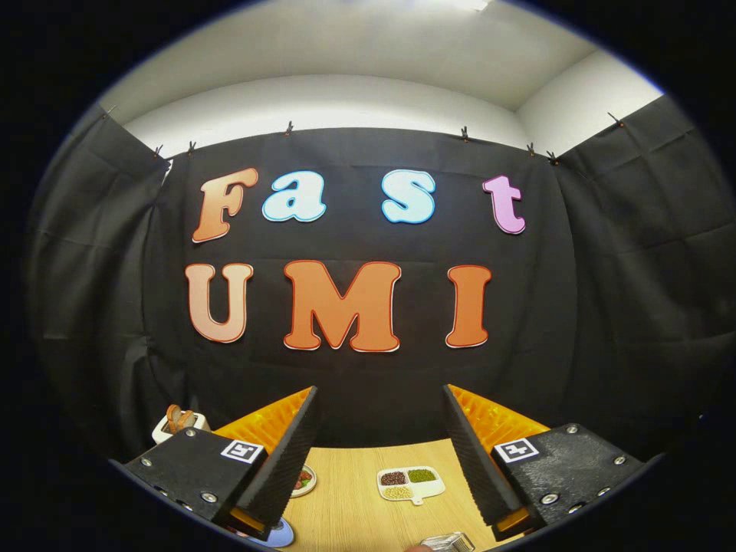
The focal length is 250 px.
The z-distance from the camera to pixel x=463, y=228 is 768 millimetres.
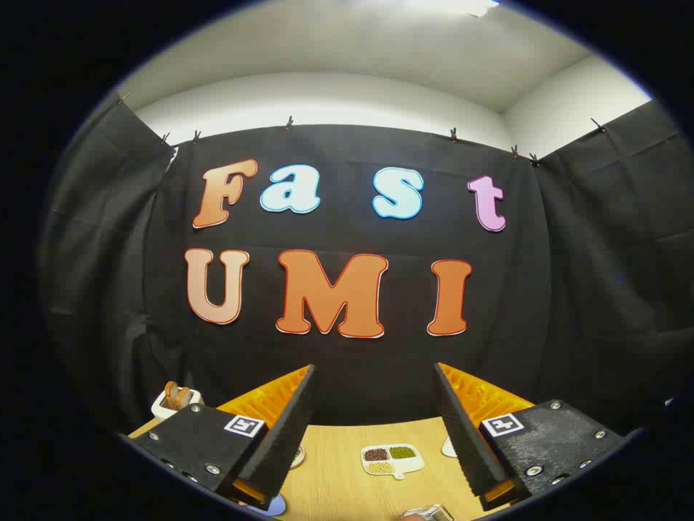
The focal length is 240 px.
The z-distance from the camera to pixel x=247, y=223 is 792 millimetres.
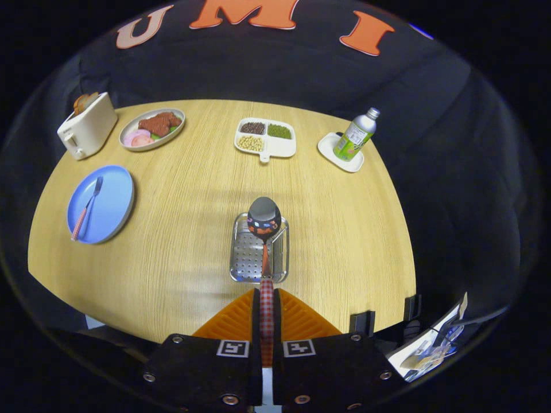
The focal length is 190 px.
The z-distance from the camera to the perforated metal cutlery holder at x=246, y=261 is 301 millimetres.
